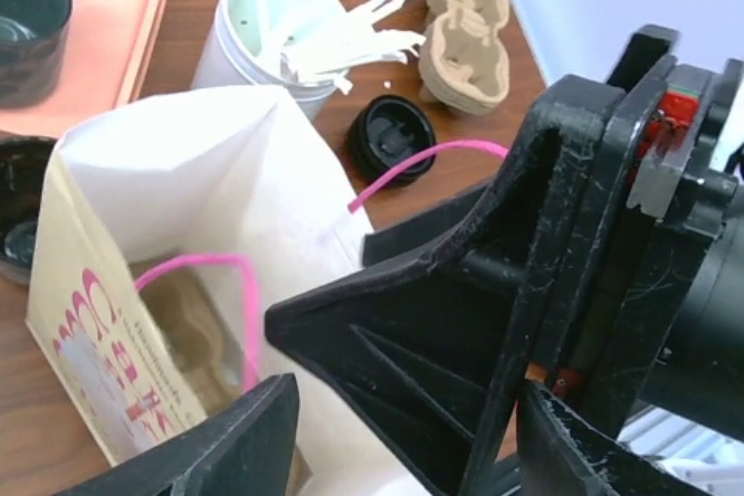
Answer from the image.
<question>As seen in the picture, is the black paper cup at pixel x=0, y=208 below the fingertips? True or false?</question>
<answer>false</answer>
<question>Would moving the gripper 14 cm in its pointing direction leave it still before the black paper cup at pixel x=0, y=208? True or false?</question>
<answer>true</answer>
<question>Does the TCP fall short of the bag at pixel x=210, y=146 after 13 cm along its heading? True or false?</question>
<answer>true</answer>
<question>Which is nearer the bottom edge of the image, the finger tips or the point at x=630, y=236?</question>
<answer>the finger tips</answer>
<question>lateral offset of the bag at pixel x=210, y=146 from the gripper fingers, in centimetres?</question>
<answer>10.3 cm left</answer>
